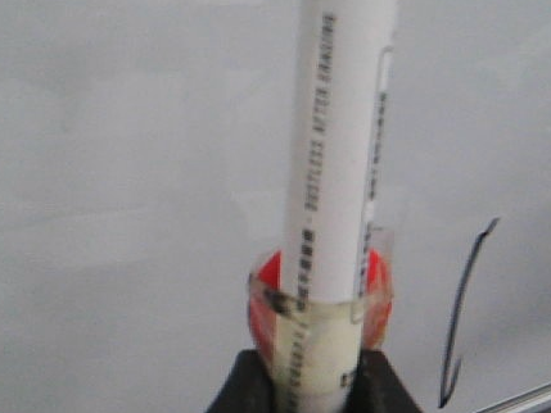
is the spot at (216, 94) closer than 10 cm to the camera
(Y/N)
N
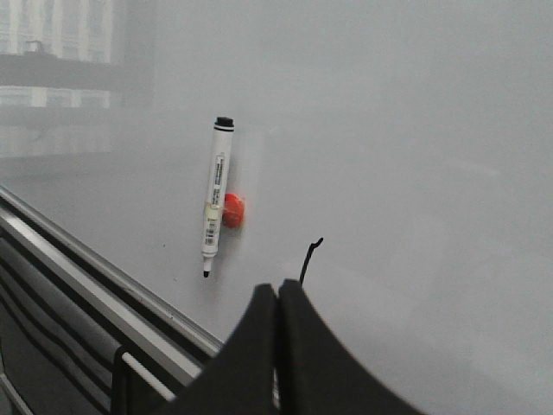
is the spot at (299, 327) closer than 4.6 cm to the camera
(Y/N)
N
